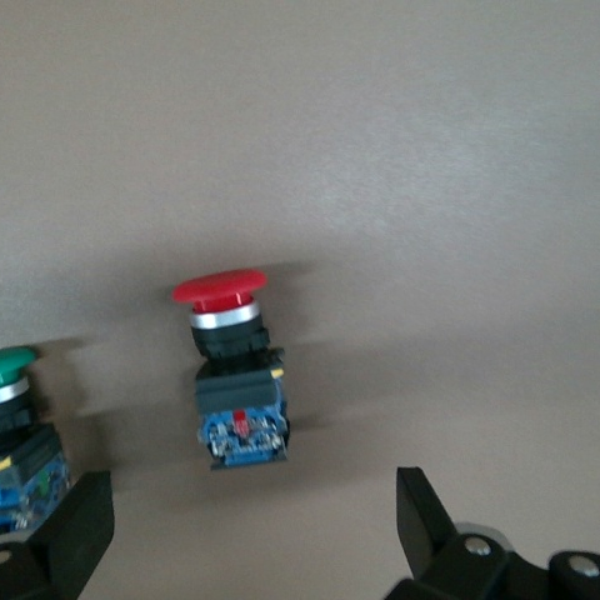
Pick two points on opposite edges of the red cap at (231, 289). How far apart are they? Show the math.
Physical span ≈ 3.7 cm
Opposite edges: (176, 301), (265, 283)
Span in the image = √((265 - 176)² + (301 - 283)²) = 91 px
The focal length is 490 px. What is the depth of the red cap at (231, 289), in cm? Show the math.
Depth = focal length · physical span / span in the image = 490 · 3.7 / 91 = 19.9 cm
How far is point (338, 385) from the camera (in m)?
0.225
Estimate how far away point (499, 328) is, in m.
0.219
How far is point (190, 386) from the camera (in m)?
0.228
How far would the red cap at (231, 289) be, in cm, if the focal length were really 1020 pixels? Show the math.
Depth = focal length · physical span / span in the image = 1020 · 3.7 / 91 = 41.5 cm
